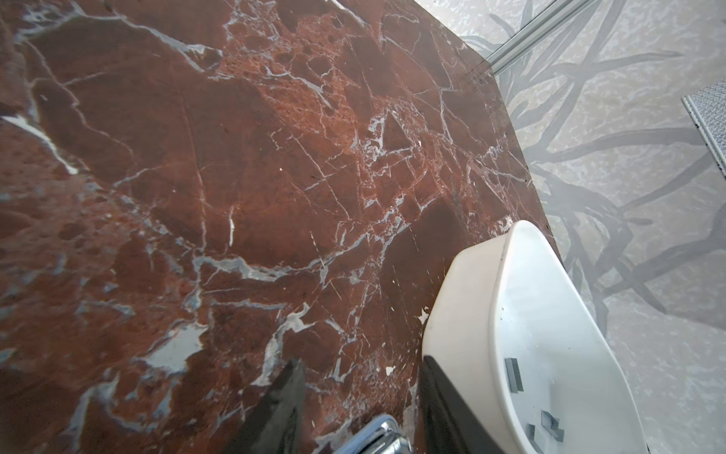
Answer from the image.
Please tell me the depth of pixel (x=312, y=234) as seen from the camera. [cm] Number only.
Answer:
16.0
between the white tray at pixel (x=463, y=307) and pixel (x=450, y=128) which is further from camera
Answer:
pixel (x=450, y=128)
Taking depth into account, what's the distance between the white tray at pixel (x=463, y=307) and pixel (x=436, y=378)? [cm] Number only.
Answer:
10.2
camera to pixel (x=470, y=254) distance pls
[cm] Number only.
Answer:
21.3
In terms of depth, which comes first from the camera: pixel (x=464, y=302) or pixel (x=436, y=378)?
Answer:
pixel (x=436, y=378)
